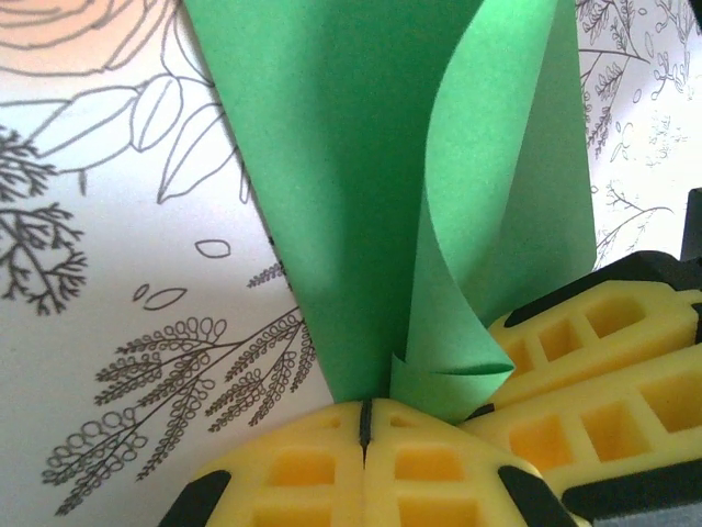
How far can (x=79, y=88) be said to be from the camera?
0.05m

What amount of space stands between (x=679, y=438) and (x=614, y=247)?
0.12 meters

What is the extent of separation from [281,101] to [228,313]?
0.04 metres

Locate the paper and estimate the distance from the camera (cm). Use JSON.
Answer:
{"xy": [351, 165], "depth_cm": 7.7}

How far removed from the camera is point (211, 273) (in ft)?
0.22

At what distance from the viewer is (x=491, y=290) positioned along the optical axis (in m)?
0.11

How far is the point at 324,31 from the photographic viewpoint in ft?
0.23

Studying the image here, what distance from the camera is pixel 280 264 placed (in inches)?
2.93

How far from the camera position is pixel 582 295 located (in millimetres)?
95

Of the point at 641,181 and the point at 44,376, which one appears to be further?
the point at 641,181

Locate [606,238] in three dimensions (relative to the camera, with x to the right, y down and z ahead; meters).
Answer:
(0.093, -0.009, 0.157)

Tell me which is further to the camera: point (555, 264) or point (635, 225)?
point (635, 225)

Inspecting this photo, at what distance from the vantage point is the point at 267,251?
0.238ft

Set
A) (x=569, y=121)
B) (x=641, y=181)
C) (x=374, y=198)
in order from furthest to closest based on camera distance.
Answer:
(x=641, y=181) → (x=569, y=121) → (x=374, y=198)

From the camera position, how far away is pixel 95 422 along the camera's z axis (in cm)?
6.1

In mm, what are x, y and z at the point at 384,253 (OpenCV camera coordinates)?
(6, -2, 85)

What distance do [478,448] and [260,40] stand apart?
72mm

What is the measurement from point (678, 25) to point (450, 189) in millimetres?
150
